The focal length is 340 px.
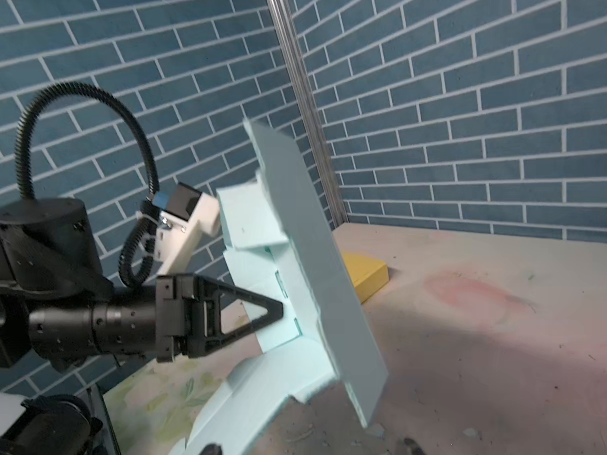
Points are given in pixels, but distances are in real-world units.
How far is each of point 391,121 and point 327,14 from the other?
0.26 m

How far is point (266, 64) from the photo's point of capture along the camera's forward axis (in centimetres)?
88.1

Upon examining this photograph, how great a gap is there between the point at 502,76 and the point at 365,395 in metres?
0.64

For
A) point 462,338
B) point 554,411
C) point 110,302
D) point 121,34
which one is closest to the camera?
point 110,302

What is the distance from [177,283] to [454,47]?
614 millimetres

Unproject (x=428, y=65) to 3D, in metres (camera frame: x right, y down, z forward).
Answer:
(0.238, -0.283, 0.674)

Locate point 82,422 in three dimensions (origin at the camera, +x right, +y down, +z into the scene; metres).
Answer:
(-0.264, 0.218, 0.381)

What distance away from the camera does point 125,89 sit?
27.13 inches

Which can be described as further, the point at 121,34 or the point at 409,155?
the point at 409,155

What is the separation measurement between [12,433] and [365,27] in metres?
0.84

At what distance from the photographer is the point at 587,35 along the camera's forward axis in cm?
49.4

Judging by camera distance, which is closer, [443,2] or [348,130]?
[443,2]

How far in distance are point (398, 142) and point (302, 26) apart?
358mm

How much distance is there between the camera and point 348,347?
113mm

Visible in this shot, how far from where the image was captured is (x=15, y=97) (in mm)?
586

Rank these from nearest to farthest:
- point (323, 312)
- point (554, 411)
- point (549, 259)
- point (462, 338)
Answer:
point (323, 312)
point (554, 411)
point (462, 338)
point (549, 259)

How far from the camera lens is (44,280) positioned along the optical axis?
25.7cm

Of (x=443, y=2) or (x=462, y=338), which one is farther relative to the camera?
(x=443, y=2)

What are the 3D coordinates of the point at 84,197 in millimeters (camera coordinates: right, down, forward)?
(-415, -50, 651)

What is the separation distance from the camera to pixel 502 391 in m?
0.37

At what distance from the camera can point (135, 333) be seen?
0.28 meters

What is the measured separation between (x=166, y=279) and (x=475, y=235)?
2.051 ft

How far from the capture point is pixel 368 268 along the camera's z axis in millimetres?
625
